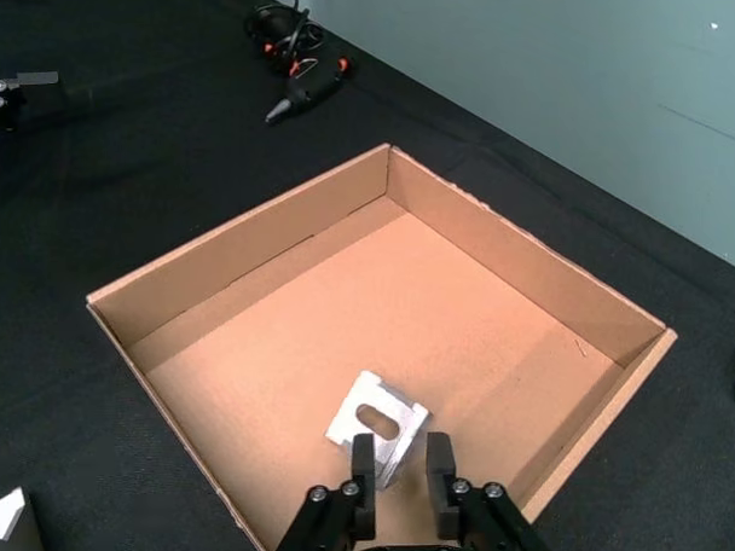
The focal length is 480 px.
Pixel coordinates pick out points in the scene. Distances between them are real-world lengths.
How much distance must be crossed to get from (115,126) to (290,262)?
0.694ft

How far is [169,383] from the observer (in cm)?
23.8

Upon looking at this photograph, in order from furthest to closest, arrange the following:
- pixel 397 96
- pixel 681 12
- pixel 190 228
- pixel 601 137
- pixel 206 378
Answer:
pixel 601 137, pixel 681 12, pixel 397 96, pixel 190 228, pixel 206 378

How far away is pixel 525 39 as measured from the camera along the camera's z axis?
0.644m

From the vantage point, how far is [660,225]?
33.8cm

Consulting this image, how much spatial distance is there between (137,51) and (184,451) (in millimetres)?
417

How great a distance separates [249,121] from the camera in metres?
0.397

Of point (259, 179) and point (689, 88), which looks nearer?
point (259, 179)

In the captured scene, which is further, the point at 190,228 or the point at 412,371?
the point at 190,228

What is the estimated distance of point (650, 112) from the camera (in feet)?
1.849

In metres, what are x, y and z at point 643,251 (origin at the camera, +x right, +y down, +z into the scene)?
(0.186, -0.016, 0.320)

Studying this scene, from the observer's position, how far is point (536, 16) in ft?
2.031

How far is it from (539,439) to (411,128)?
0.888 ft

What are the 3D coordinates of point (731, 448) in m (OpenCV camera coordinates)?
(0.181, 0.086, 0.234)

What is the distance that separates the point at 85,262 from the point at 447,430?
234 millimetres

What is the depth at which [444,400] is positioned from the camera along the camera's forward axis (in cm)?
23.9

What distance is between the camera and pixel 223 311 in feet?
0.878

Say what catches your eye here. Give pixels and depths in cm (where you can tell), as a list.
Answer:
- box floor (342, 318): 26.9 cm
- angle iron (377, 425)
